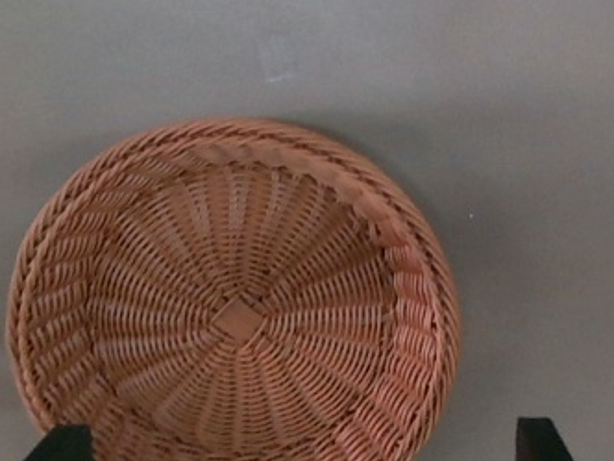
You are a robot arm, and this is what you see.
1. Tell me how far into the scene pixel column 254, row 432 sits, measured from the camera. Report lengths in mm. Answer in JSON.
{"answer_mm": 546}
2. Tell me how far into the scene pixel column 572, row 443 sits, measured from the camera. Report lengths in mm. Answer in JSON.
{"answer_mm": 563}
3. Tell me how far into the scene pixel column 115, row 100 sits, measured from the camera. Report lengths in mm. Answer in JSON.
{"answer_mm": 498}
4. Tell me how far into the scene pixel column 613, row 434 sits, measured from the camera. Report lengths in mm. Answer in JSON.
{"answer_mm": 560}
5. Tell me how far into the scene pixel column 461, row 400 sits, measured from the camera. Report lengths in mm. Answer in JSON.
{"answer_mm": 555}
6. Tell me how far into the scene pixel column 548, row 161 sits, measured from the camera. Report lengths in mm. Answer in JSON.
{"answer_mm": 502}
